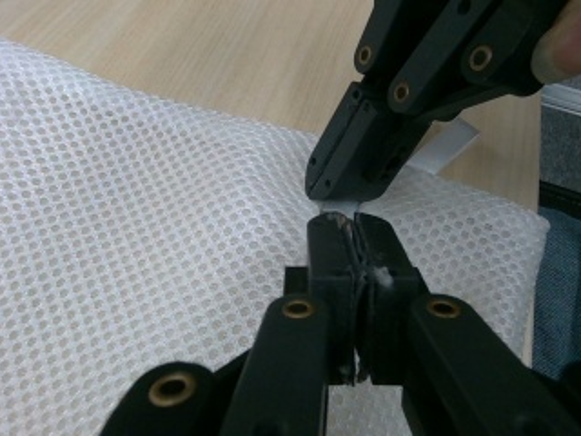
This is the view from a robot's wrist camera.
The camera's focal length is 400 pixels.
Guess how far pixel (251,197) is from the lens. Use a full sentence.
The distance between the lens and pixel (251,197) is 0.140m.
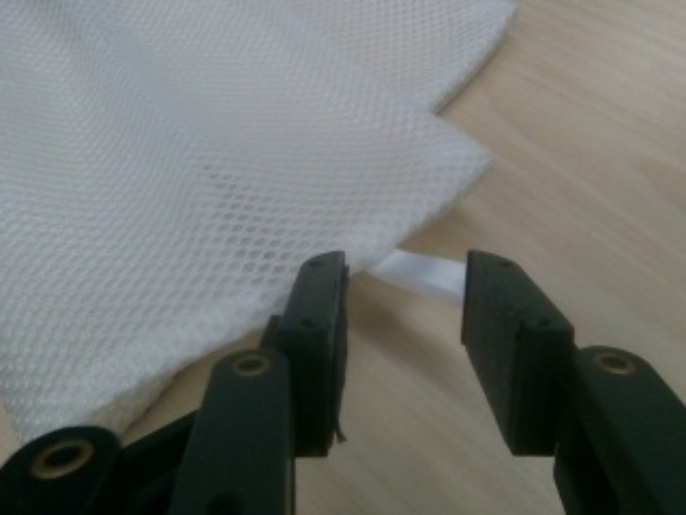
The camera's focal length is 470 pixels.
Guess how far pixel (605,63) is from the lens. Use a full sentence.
The distance between the lens and pixel (605,63) is 0.176m.
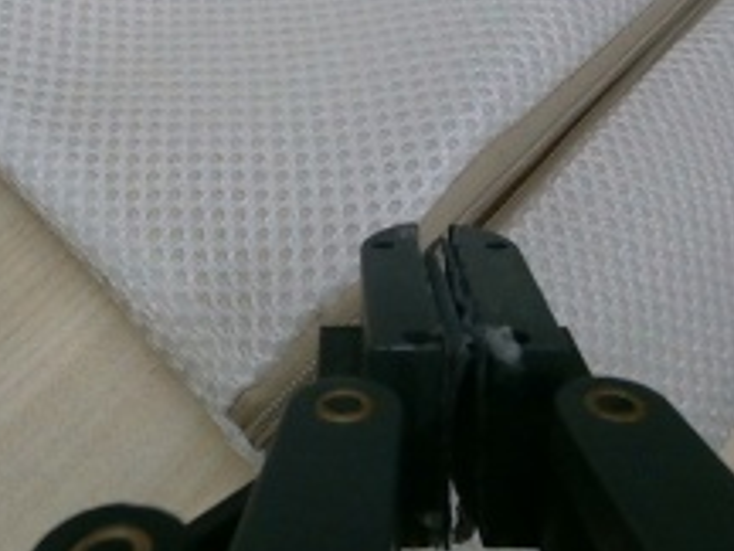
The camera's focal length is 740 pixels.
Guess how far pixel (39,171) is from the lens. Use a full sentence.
The distance between the lens and pixel (39,171) is 0.145m.
